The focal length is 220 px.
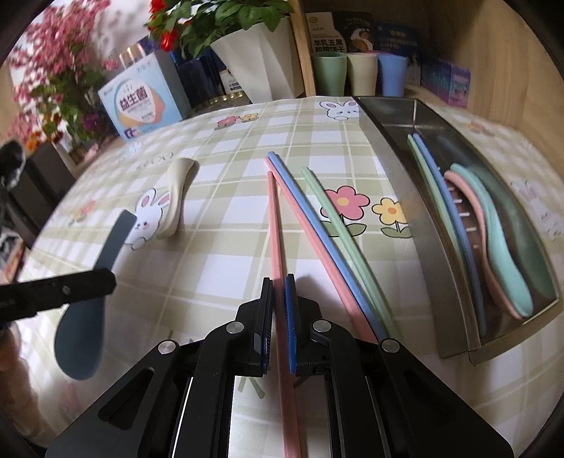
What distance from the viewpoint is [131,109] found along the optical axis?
46.7 centimetres

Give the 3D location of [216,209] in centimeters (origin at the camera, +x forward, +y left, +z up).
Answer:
(19.0, 5.6, 2.2)

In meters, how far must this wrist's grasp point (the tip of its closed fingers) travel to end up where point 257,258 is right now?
0.032

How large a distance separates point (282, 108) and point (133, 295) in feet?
1.142

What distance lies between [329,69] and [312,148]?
0.801 ft

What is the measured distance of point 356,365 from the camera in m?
0.056

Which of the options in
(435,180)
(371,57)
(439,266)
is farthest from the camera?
(371,57)

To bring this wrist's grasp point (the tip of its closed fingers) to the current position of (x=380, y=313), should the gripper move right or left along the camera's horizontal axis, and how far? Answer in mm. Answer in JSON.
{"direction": "right", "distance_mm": 55}

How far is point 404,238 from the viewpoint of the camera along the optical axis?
5.29 inches

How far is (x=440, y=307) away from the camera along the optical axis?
3.42 inches

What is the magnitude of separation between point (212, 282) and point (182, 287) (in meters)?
0.025

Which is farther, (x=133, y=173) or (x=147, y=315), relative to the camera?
(x=133, y=173)

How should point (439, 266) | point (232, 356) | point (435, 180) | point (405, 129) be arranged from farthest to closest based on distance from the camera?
point (405, 129) > point (435, 180) > point (439, 266) > point (232, 356)

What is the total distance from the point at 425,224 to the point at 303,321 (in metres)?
0.086

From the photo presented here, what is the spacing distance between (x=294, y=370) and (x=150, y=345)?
0.111 metres

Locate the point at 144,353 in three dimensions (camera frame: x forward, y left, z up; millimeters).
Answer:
(114, 93, -83)

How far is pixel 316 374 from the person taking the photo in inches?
2.59

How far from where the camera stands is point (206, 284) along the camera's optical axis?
0.142 m

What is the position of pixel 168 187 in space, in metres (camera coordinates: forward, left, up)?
(0.220, 0.123, 0.052)

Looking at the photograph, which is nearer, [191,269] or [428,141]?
[191,269]

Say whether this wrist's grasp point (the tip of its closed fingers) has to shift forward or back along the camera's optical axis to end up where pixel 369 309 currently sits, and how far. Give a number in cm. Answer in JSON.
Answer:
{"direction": "back", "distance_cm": 2.2}

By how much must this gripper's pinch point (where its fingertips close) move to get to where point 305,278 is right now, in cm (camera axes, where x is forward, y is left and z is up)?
(0.3, -1.6, 0.9)

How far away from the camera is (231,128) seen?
1.017 ft

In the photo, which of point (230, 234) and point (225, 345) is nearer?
point (225, 345)

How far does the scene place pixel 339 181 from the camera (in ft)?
0.597

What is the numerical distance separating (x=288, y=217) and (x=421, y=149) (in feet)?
0.550

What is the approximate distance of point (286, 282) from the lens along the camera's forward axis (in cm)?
11.3
